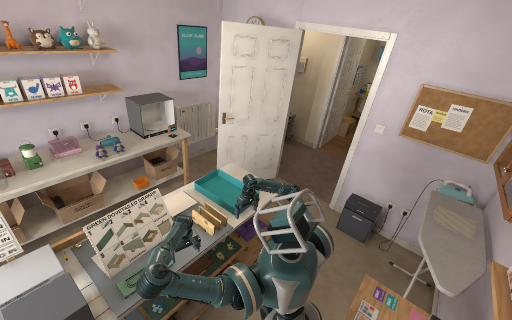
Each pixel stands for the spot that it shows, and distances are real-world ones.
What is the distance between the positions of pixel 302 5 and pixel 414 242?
2.824 meters

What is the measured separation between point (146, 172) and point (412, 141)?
117.78 inches

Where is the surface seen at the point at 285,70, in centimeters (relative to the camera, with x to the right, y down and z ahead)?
(34.0, -103.2, 276.2)

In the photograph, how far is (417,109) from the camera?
2.184m

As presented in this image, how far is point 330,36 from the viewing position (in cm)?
376.2

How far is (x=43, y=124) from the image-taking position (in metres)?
2.194

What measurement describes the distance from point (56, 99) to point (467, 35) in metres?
3.315

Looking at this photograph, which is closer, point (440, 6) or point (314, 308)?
point (314, 308)

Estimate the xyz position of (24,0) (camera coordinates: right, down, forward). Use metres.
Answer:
(-1.746, -1.203, 1.806)

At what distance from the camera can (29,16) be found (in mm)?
1859

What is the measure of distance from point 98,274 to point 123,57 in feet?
7.054

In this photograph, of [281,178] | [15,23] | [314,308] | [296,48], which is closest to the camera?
[314,308]

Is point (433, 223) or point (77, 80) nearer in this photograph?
point (433, 223)

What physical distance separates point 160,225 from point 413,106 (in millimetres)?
2325

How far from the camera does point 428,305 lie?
2.147m

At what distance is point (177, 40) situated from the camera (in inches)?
112.92

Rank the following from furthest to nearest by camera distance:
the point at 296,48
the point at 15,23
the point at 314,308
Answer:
the point at 296,48 → the point at 15,23 → the point at 314,308

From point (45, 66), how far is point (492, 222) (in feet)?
12.641

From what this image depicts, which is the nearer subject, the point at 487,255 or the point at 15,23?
the point at 487,255

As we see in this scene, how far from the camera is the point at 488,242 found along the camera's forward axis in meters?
1.755

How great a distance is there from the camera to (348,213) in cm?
266.6

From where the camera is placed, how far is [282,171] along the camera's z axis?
12.434 feet

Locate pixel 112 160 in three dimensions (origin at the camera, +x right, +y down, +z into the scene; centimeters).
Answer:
(-134.3, 0.5, 224.1)
